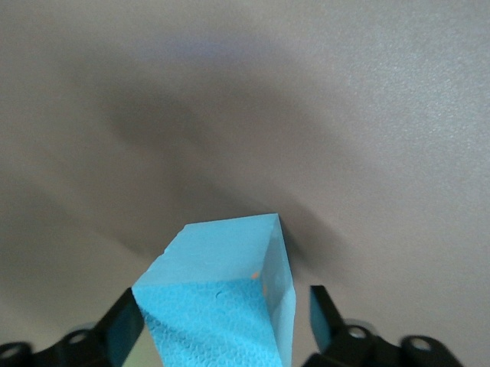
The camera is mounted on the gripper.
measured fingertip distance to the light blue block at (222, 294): 5.3 centimeters
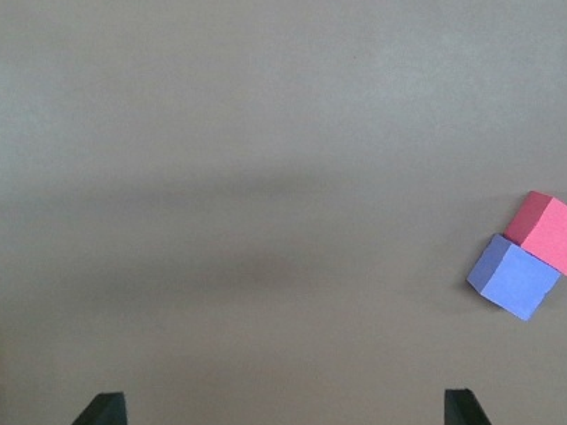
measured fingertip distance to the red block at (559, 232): 44.7 centimeters
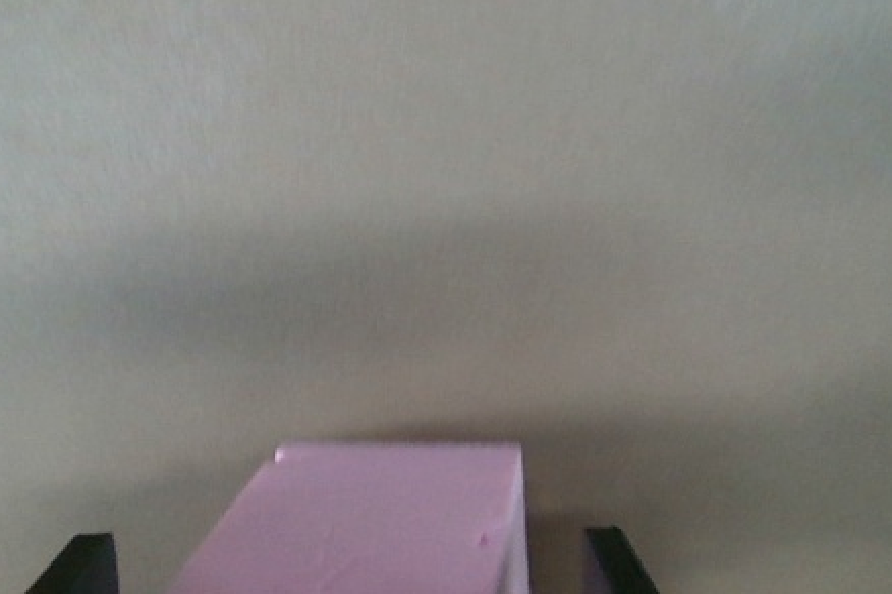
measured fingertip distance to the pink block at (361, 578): 2.5 centimeters
